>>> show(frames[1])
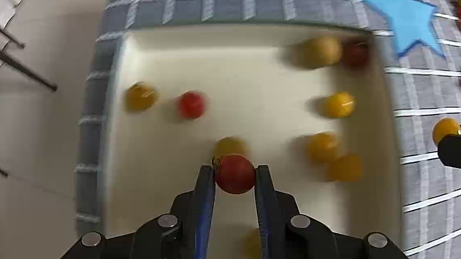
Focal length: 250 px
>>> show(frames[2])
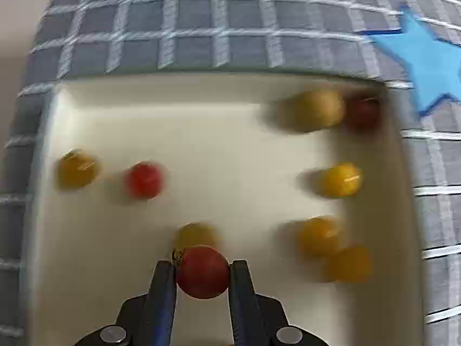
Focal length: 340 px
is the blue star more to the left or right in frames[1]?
Right
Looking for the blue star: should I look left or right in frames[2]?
Right
